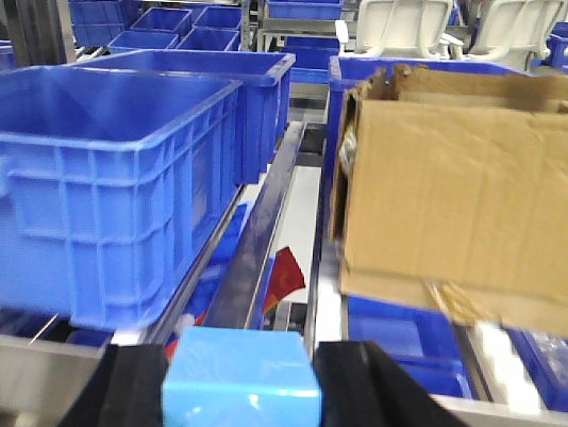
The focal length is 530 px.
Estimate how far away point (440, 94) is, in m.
0.703
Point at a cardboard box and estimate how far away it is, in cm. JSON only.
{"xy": [463, 202], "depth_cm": 43.9}
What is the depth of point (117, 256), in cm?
41.2
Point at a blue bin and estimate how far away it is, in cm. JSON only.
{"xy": [68, 170], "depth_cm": 38.3}
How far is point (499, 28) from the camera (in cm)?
232.4
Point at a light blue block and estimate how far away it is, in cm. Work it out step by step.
Location: (236, 399)
Opposite edges: (163, 417), (320, 419)
Size in pixels = sqrt((320 - 163)^2 + (419 - 417)^2) = 157 px
Physical size: about 2.9 cm
Distance from the camera = focal length * physical size / size in pixels = 530 * 2.9 / 157 = 9.8 cm
